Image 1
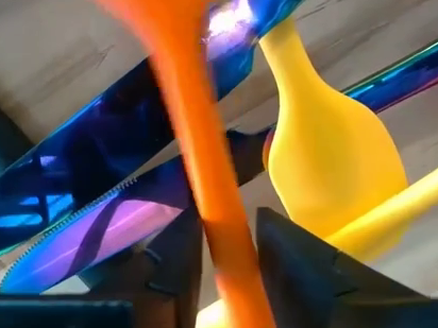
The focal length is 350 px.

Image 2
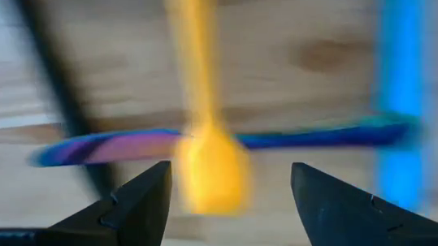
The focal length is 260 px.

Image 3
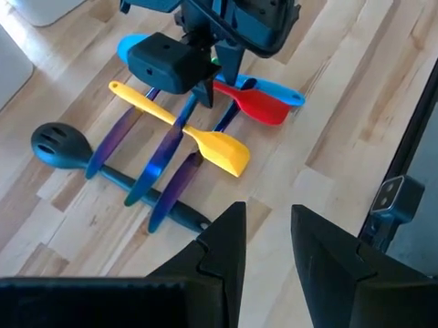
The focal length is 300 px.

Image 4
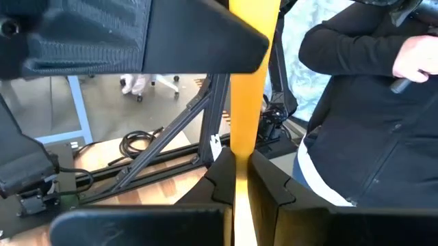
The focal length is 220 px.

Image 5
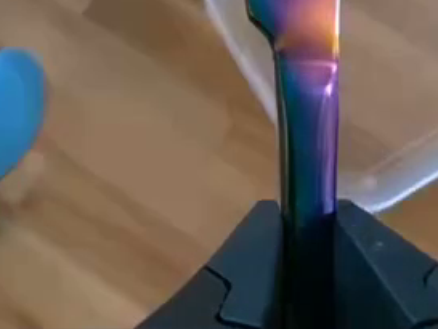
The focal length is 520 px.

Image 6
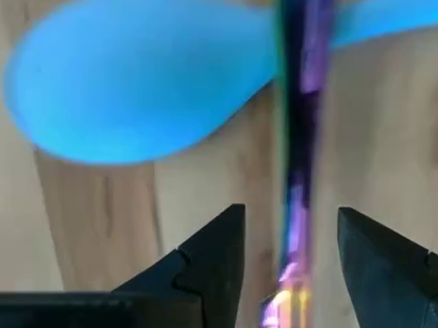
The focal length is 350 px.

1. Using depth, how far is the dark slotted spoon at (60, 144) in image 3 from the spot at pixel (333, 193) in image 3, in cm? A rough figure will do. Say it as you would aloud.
Thirty-four centimetres
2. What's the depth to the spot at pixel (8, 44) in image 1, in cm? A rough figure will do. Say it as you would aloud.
Ten centimetres
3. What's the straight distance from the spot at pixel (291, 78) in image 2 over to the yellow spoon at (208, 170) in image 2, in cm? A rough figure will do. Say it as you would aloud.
Seven centimetres
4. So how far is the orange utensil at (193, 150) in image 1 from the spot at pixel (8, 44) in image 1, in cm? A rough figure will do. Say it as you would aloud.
Seven centimetres
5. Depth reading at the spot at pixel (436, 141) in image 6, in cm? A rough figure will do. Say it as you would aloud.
Twelve centimetres
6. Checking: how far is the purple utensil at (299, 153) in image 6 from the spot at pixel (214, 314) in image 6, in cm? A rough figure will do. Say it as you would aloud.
Seven centimetres
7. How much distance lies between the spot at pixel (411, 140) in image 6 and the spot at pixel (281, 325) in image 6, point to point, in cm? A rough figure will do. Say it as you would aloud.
Nine centimetres
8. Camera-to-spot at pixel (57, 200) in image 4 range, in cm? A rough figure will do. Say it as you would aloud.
Forty-four centimetres
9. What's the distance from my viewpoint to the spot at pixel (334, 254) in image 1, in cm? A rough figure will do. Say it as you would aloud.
Seven centimetres
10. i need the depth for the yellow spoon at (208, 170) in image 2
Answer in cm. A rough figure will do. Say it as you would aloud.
Fifteen centimetres
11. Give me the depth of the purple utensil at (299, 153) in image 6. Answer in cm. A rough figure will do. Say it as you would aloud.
Twelve centimetres
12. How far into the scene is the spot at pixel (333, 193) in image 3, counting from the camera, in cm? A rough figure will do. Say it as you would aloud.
Thirty-six centimetres
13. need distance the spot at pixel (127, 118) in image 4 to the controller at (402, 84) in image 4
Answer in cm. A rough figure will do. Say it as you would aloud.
One hundred eighty-five centimetres
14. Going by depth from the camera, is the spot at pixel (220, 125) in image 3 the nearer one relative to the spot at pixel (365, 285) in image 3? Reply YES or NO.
NO
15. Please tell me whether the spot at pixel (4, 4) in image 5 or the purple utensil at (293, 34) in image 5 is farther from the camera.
The spot at pixel (4, 4) in image 5
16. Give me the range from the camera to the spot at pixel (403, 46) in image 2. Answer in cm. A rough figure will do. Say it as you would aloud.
Thirteen centimetres
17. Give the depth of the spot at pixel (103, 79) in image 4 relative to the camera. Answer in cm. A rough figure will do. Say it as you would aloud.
Two hundred thirty-three centimetres
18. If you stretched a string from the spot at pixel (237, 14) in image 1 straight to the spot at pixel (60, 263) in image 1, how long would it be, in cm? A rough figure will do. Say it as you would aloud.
Ten centimetres
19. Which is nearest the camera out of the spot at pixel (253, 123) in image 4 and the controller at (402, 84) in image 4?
The spot at pixel (253, 123) in image 4
